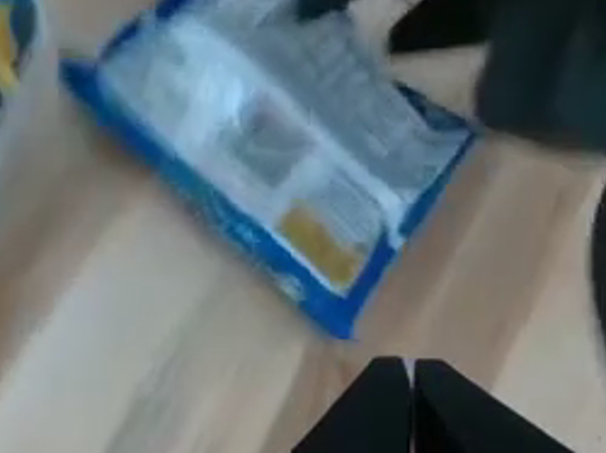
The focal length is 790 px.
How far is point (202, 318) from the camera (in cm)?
32.7
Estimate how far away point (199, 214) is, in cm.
33.0
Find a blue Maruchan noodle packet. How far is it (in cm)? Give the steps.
Position in the image: (306, 153)
Endpoints: (197, 210), (369, 50)
Apparent size = √((369 - 197)² + (210 - 50)²) = 235 px
True size ≈ 10.5 cm
Depth = focal length · true size / apparent size = 790 · 10.5 / 235 = 35.3 cm
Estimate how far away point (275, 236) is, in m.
0.324
